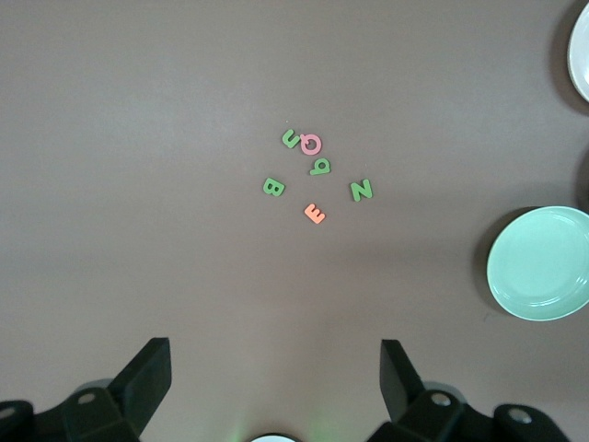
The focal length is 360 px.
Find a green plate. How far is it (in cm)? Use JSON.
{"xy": [538, 257], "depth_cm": 60.4}
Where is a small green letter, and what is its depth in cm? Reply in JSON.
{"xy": [272, 188], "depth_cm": 59.0}
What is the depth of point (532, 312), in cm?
61.0
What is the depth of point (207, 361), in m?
0.663
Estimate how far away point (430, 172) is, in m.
0.585
